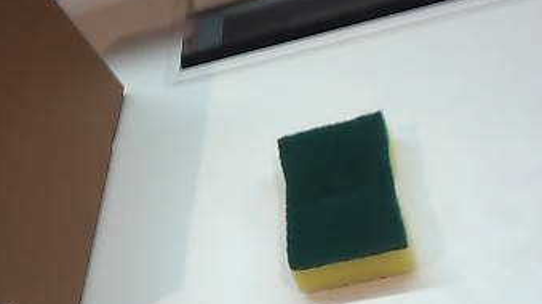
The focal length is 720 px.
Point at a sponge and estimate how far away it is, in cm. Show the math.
Position in the image: (346, 226)
Edges: (286, 214), (396, 191)
Size in pixels = √((396 - 286)² + (214 - 191)²) = 112 px
Actual size ≈ 6.6 cm
Depth = focal length · actual size / size in pixels = 720 · 6.6 / 112 = 42.4 cm
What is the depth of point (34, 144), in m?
0.478
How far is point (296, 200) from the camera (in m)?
0.447
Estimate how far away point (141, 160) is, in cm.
55.8
